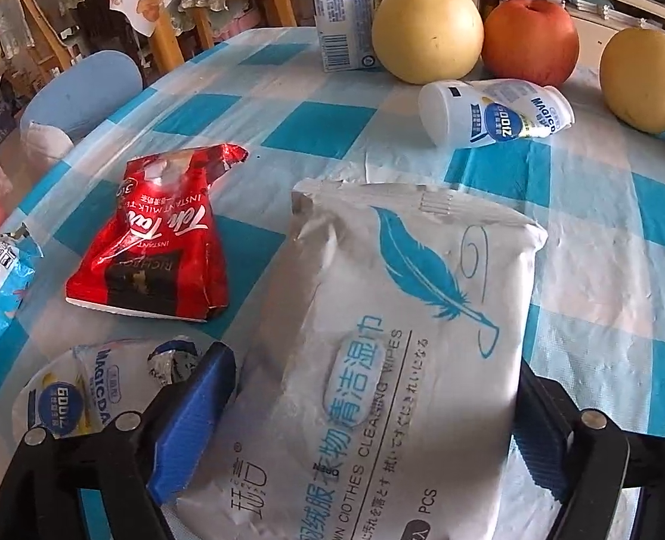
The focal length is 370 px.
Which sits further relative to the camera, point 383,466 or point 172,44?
point 172,44

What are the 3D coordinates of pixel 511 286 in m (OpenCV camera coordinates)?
(0.050, 0.005, 0.093)

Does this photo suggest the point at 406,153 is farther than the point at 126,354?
Yes

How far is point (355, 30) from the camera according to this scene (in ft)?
0.74

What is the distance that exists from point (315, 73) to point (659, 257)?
0.27m

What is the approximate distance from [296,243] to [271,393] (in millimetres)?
44

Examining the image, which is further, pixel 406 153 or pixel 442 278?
pixel 406 153

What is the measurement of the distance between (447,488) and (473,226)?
72mm

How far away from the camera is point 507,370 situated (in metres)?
0.08

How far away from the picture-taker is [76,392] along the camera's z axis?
0.368ft

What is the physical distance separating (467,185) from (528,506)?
142 mm

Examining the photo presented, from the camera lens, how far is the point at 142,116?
0.27 metres

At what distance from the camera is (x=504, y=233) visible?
0.10m

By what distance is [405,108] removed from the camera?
0.21m

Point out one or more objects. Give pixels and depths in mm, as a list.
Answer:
- standing bottle (342,14): 216 mm
- table (662,276): 116 mm
- crushed cup (85,390): 111 mm
- tipped bottle (495,112): 155 mm
- torn sachet (160,241): 148 mm
- wipes pack (394,366): 88 mm

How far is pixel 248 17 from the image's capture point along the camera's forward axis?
1429 millimetres

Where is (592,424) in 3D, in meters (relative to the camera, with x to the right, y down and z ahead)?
(0.055, 0.035, 0.059)

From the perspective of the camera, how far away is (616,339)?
0.354ft
